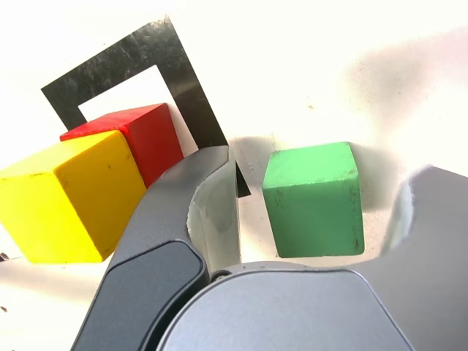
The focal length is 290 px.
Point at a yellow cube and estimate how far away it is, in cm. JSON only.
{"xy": [66, 193], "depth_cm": 9.5}
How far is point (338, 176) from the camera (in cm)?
11.5
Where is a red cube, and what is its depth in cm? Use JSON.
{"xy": [149, 135], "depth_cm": 14.1}
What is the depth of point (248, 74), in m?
0.143
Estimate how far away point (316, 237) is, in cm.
12.3
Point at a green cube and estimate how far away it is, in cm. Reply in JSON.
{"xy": [312, 198], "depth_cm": 11.7}
